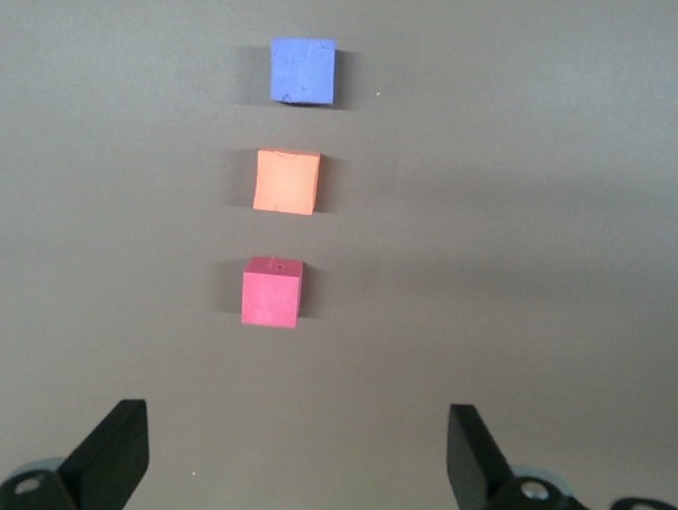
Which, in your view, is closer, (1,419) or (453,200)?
(453,200)

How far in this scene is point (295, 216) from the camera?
0.585 m

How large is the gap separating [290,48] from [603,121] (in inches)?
13.81

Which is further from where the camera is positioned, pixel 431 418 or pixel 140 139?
pixel 431 418

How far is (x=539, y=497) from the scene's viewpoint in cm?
10.4

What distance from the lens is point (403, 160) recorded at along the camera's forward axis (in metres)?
0.569

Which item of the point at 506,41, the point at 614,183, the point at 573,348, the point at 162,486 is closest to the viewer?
the point at 506,41

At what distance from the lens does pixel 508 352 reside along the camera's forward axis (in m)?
0.631

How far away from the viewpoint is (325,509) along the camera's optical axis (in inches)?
27.13

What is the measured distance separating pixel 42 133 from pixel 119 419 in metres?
0.533

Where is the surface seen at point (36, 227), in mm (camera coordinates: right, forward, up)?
(-354, 585, 32)

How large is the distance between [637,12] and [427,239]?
0.324 m

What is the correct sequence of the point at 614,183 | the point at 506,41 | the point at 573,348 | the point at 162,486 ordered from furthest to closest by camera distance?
the point at 162,486, the point at 573,348, the point at 614,183, the point at 506,41

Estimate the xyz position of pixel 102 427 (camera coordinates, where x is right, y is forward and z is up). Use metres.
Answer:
(-0.061, 0.131, -0.044)

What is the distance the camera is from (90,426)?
0.655 meters

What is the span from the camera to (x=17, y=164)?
22.27 inches

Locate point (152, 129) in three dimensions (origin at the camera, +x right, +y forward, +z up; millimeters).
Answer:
(-207, 557, 139)

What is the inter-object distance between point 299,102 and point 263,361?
0.317 meters

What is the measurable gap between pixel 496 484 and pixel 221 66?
0.520 metres

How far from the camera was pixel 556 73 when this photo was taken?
545mm

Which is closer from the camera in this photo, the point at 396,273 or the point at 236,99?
the point at 236,99

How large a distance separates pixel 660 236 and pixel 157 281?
59.2cm

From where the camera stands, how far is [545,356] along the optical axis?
2.077ft
